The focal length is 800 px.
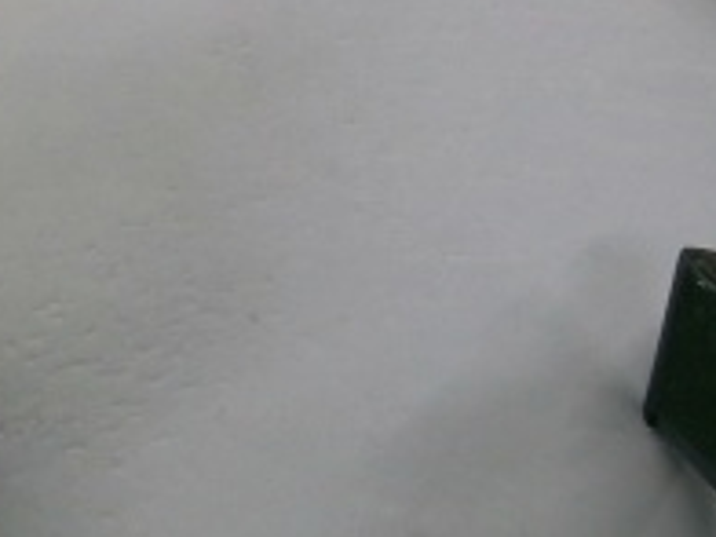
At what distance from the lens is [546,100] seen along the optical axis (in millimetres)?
127

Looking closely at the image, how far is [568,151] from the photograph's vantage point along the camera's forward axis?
12.3cm

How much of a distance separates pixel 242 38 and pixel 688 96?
0.228 ft

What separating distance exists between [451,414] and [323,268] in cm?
2.5

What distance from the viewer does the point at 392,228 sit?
11.2 cm

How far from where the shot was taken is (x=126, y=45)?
121mm

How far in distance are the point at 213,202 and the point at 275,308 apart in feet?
0.060

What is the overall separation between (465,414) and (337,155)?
0.041 meters

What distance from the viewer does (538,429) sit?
4.00 inches

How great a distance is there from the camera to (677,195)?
0.400ft

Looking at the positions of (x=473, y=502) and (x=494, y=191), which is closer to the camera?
(x=473, y=502)

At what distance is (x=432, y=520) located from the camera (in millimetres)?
94

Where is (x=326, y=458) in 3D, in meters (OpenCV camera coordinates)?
(-0.004, 0.023, 0.096)

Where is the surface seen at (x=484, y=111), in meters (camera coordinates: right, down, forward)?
(0.018, -0.024, 0.124)

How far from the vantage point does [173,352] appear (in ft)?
0.326

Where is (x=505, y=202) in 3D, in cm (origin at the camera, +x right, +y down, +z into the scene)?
(2.0, -0.9, 11.7)

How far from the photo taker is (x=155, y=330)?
10.0 cm

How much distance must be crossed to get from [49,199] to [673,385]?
0.082 m

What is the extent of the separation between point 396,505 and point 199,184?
0.051 meters

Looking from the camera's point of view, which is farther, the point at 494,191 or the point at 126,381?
the point at 494,191

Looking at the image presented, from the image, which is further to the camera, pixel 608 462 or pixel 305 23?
pixel 305 23
